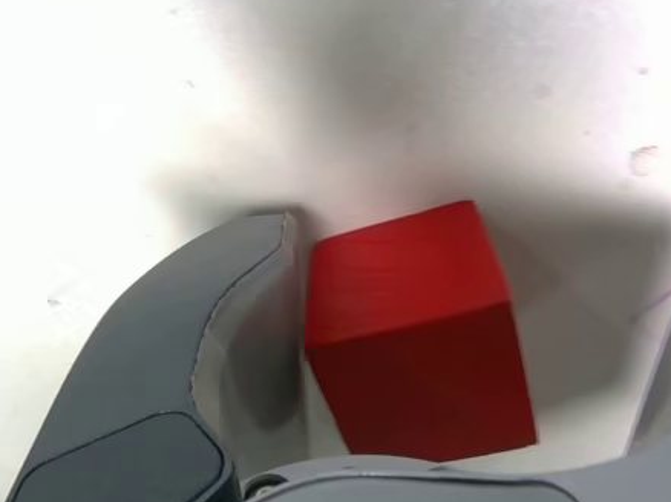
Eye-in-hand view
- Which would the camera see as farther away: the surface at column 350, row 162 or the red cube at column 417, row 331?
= surface at column 350, row 162
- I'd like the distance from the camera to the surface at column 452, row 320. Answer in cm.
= 11.0
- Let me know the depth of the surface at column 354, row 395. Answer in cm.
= 11.7
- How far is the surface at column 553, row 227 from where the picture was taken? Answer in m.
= 0.147
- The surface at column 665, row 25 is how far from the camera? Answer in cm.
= 12.4
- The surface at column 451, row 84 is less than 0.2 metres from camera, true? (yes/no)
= Yes.
